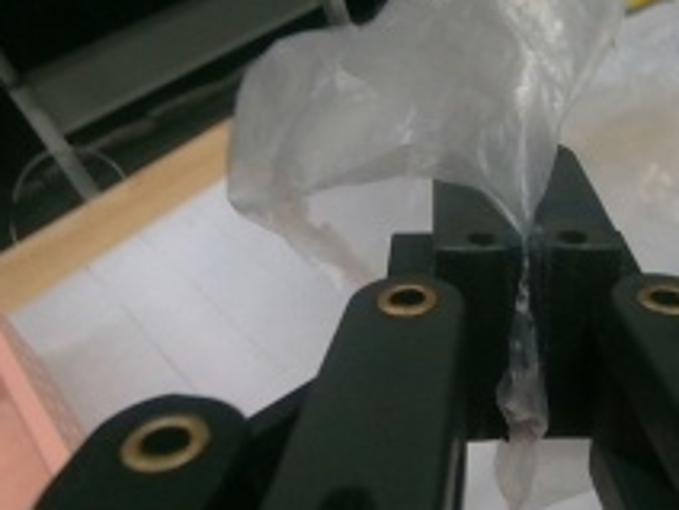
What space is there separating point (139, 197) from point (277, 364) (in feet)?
0.689

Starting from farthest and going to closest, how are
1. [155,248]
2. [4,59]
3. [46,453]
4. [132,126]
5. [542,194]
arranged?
[132,126], [4,59], [155,248], [46,453], [542,194]

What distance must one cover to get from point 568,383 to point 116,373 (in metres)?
0.264

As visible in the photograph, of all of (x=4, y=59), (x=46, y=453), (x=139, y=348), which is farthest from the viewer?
(x=4, y=59)

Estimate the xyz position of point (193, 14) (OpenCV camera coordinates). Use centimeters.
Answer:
(-33.9, -57.7, 173.8)

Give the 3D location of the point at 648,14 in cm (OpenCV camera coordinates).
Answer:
(18.8, -14.8, 39.7)

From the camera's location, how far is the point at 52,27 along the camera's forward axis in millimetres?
1562

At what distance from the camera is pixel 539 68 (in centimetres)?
11.2

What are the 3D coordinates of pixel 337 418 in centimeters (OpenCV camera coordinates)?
(0.0, 1.5, 6.3)

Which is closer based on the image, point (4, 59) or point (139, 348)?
point (139, 348)

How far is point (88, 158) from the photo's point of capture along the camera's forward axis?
1647 millimetres

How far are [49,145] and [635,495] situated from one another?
1653 mm

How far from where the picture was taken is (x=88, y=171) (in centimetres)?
162.9

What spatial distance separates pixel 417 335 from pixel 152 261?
12.47 inches

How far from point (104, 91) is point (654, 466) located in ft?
5.730

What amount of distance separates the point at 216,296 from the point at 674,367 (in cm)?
28.6

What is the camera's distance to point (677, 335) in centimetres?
6.9

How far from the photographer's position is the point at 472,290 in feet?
0.290

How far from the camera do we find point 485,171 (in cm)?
10.7

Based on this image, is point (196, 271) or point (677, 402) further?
point (196, 271)

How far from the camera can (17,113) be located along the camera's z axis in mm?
1568

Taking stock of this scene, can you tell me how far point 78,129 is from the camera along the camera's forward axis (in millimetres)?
1675

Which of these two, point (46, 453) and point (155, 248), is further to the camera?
point (155, 248)
